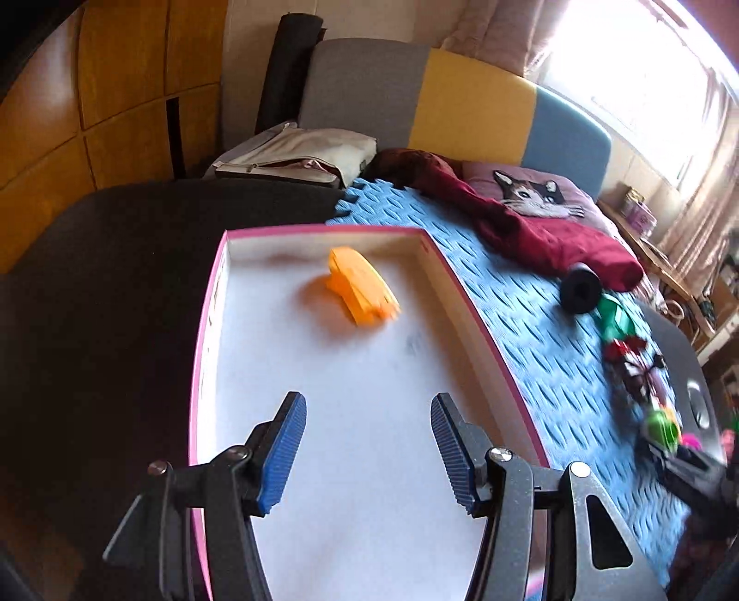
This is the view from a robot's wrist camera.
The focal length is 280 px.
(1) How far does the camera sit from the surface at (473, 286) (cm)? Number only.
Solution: 27
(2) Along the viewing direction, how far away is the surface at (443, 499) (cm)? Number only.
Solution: 14
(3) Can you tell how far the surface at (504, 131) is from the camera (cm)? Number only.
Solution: 67
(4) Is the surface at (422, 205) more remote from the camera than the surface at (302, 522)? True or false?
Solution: true
